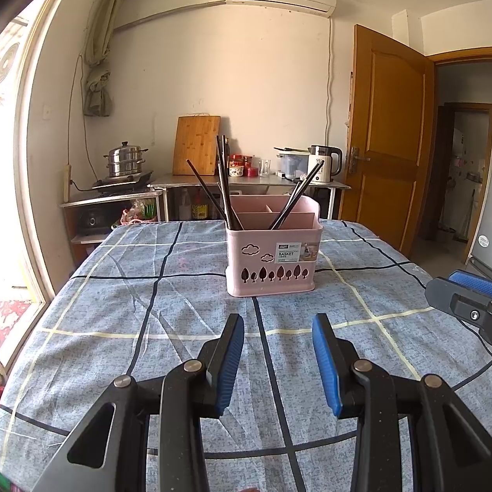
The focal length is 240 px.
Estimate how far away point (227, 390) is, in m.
0.079
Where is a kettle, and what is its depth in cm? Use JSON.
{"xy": [318, 153], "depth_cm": 132.2}
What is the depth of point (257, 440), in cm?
17.0
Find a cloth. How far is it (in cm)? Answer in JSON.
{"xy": [140, 308], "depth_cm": 31.3}
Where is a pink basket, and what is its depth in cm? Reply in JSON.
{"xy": [268, 262], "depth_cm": 36.4}
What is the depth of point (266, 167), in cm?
164.2
